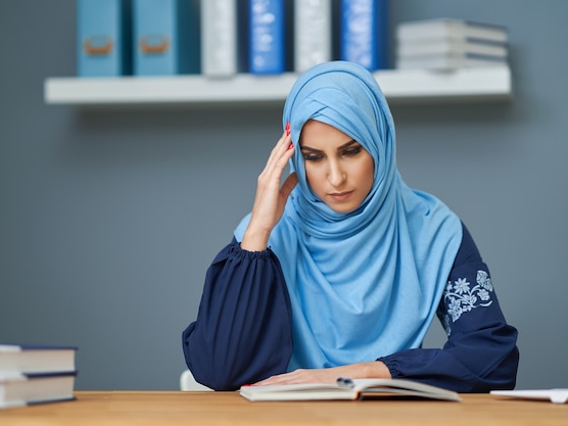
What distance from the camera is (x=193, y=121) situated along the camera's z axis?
328cm

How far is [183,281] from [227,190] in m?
0.35

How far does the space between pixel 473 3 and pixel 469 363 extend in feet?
5.66

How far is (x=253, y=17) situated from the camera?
2964mm

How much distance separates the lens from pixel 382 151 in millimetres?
2000

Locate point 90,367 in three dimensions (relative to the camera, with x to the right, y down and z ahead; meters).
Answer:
(-0.68, 0.54, 3.30)

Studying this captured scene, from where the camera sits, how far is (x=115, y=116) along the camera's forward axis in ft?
10.9

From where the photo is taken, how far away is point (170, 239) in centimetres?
330

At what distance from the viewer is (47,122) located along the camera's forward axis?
3359 millimetres

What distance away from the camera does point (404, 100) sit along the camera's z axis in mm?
3118

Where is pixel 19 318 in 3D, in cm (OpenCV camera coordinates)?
(-95, 38, 335)

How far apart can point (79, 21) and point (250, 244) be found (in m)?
1.46

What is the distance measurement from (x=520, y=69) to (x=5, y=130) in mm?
1819

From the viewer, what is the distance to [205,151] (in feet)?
10.8

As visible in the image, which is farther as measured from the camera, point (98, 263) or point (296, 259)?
point (98, 263)

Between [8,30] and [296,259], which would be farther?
[8,30]

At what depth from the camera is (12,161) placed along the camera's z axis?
11.1 ft

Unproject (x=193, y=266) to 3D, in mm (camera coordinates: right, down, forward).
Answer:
(-316, 186, 3277)

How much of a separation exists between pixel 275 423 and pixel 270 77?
2070 mm

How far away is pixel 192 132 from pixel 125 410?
217cm

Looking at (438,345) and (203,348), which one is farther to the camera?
(438,345)
